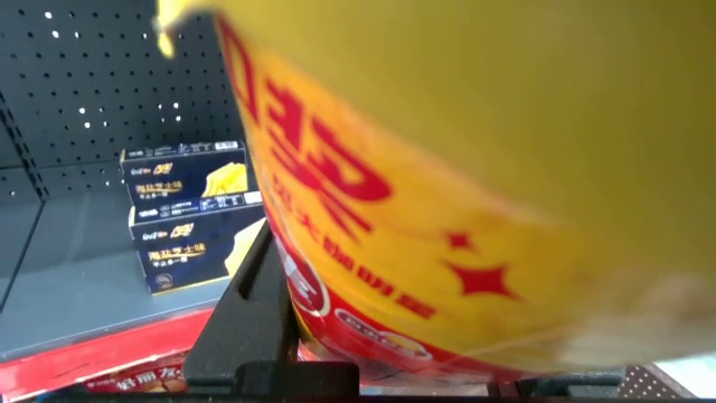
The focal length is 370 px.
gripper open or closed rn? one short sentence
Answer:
Can't tell for sure, since the large yellow and red package hides most of the gripper.
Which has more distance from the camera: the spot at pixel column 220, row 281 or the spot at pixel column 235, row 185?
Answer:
The spot at pixel column 235, row 185.
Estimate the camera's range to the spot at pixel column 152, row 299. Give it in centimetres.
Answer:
43.3 centimeters.
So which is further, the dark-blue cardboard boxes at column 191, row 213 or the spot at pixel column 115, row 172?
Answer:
The spot at pixel column 115, row 172.
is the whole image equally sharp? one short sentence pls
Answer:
No, the big yellow item up close is blurry, especially toward the top and right.
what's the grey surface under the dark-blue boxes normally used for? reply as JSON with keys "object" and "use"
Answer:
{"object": "shelf", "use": "holding and displaying products"}
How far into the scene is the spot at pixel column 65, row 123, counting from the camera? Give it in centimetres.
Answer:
52.2 centimeters.
